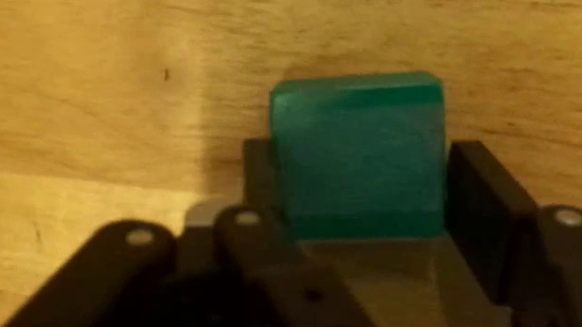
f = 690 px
So how far away from us is the spot at pixel column 233, row 189 in this picture?
a) 14.0 in b) 8.1 in
Answer: b
Find the depth of the spot at pixel column 461, row 65.
a) 11.2 in b) 5.1 in c) 7.6 in
Answer: c
How far does the camera sit from the spot at pixel column 309, row 12?
a) 14.9 in b) 7.7 in
Answer: b
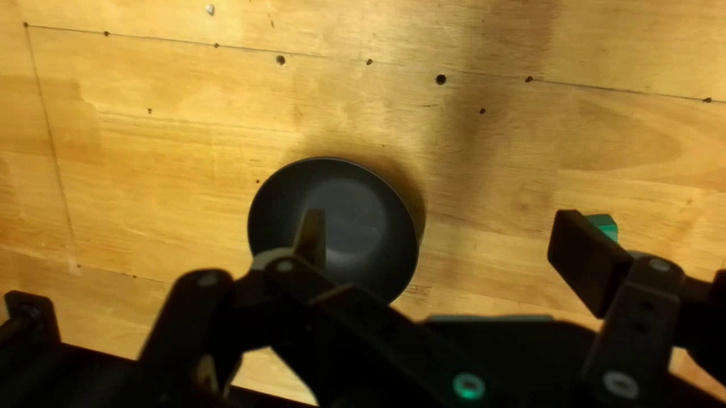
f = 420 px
So how far away from us is the spot at pixel column 431, row 96 in this picture?
a) 16.1 in b) 24.7 in
Answer: a
Find the depth of the spot at pixel column 243, row 74.
a) 10.6 in b) 17.4 in
Answer: b
How far does the camera sit from the spot at pixel column 121, row 76?
a) 18.6 in b) 27.7 in
Answer: a
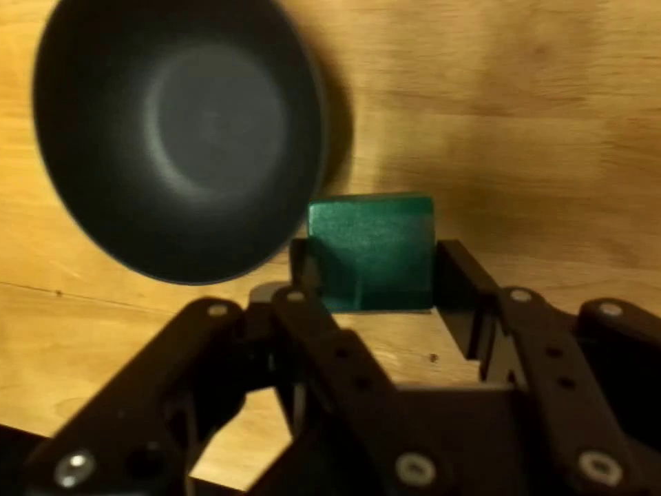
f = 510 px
So how far away from us is the spot at pixel column 297, row 377 in this picture?
a) 4.1 in b) 7.0 in
Answer: a
Find the depth of the spot at pixel column 388, row 129.
a) 12.1 in b) 8.5 in
Answer: a
How far does the camera sit from the spot at pixel column 412, row 392?
a) 2.4 in b) 6.0 in c) 3.7 in
Answer: c
